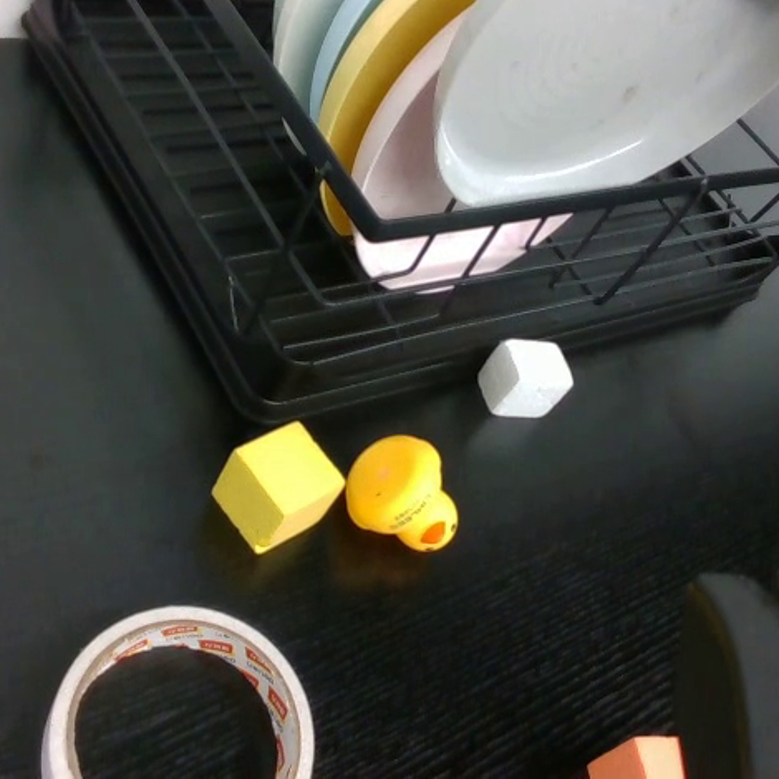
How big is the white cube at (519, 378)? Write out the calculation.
Actual size: about 4.9 cm
Opposite edges: (479, 378), (572, 378)
Size in pixels = 572 - 479 = 93 px
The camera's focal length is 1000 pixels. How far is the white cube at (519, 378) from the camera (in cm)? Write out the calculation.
Depth = focal length * actual size / size in pixels = 1000 * 4.9 / 93 = 52.7 cm
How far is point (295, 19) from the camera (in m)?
0.48
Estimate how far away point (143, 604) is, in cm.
39.5
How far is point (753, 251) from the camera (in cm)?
72.9
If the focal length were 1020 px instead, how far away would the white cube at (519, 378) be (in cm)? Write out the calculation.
Depth = focal length * actual size / size in pixels = 1020 * 4.9 / 93 = 53.7 cm
